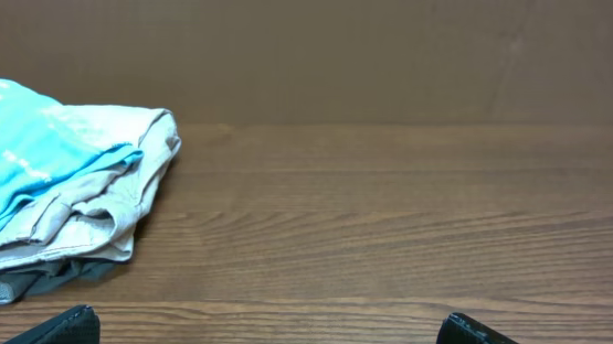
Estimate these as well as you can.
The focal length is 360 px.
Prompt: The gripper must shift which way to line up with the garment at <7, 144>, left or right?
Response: Left.

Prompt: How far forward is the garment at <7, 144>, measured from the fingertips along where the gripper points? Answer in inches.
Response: 9.7in.

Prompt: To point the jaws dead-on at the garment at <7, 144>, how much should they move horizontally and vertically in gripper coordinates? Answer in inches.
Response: 9.6in left and 1.0in down.

